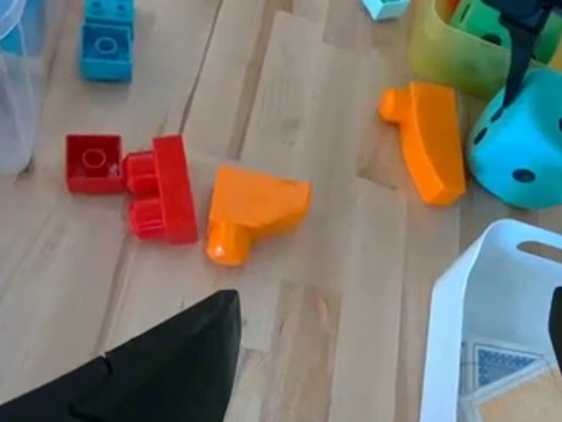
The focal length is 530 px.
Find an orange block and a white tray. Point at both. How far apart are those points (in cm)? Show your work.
Orange block: pixel (253, 212), depth ≈ 33.5 cm
White tray: pixel (541, 359), depth ≈ 36.4 cm
Offset in the image plane ≈ 21.9 cm
Depth offset = 36.4 − 33.5 = 2.9 cm
Straight-line distance = √(offset in the image plane² + depth offset²) = √(21.9² + 2.9²) = 22.1 cm
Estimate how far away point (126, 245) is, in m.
0.331
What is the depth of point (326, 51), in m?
0.448
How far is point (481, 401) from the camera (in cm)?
32.1
